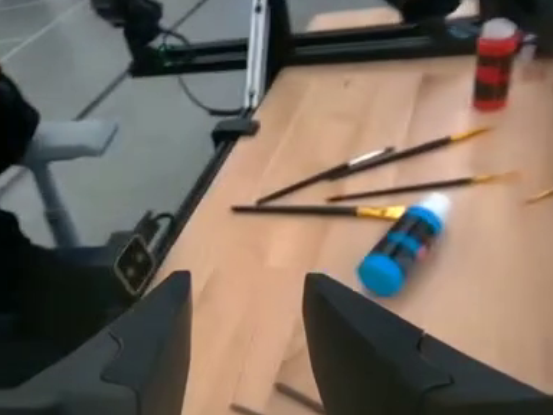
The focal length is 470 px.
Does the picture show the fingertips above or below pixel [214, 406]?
The fingertips appear above pixel [214, 406] in the picture.
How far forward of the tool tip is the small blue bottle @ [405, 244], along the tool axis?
The small blue bottle @ [405, 244]: 9 inches.
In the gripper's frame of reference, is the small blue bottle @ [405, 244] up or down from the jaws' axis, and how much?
It's 3 inches down.
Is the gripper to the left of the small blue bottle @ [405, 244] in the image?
Yes.
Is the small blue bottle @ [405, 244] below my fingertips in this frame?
No.
